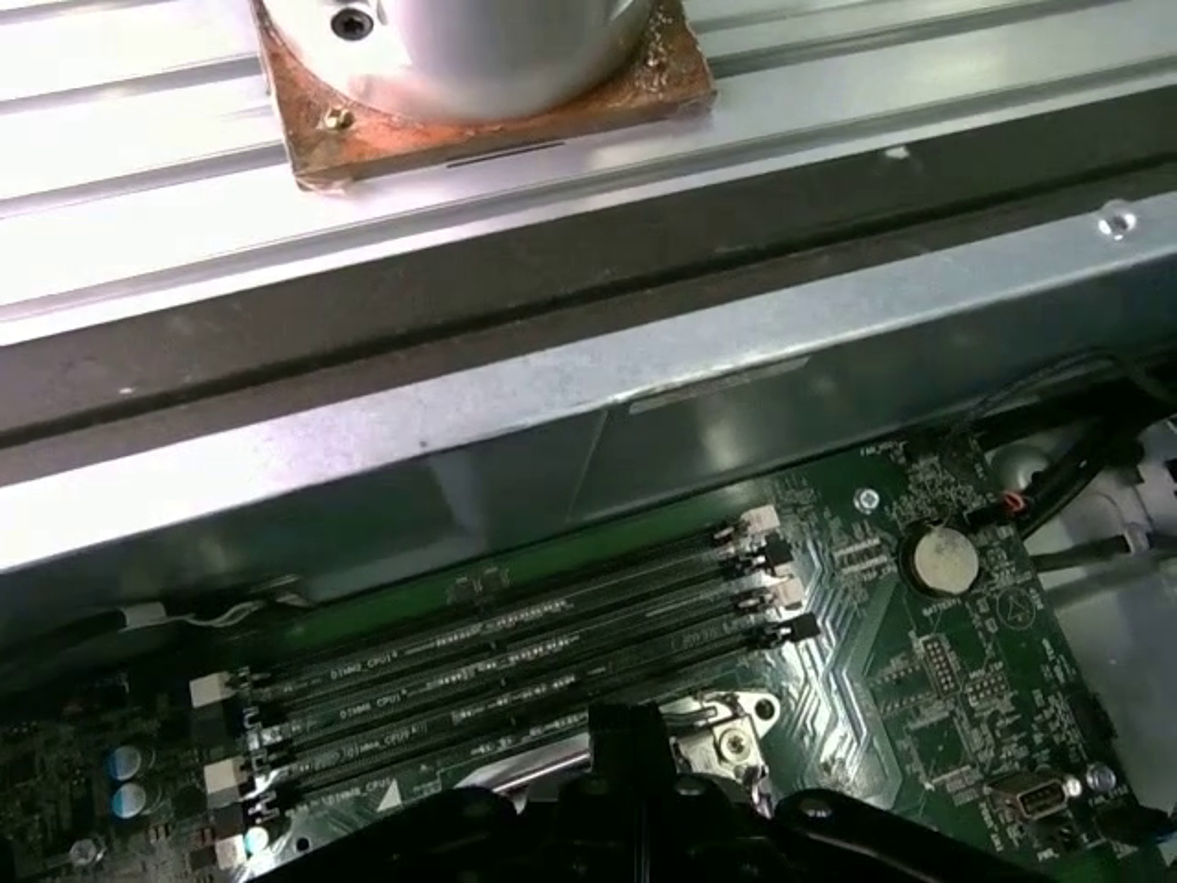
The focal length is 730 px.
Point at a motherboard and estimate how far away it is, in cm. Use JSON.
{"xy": [856, 587], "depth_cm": 21.5}
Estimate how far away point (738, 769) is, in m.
0.20
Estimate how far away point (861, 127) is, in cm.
28.4
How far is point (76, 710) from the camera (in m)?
0.19
